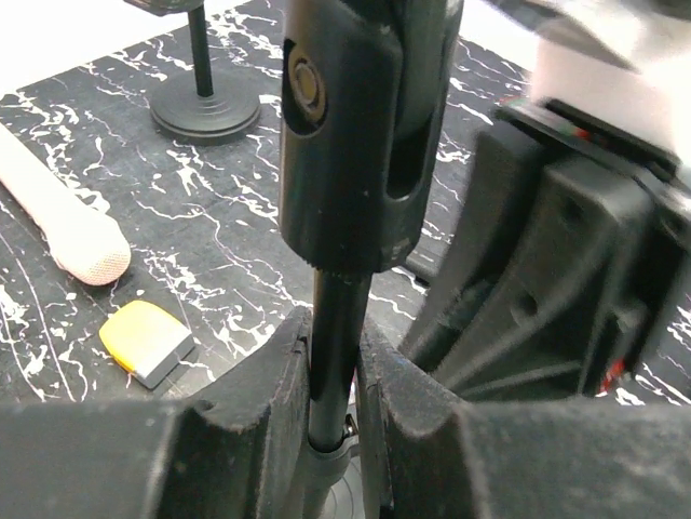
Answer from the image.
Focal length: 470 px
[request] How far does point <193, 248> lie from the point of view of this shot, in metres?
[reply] 0.382 metres
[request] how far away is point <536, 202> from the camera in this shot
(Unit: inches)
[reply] 5.5 inches
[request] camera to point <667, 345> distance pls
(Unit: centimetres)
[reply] 39.1 centimetres
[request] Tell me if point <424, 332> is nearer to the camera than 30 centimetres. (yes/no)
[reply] yes
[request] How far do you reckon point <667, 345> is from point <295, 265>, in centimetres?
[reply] 32.0 centimetres
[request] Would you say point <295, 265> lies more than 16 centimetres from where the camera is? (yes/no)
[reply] yes
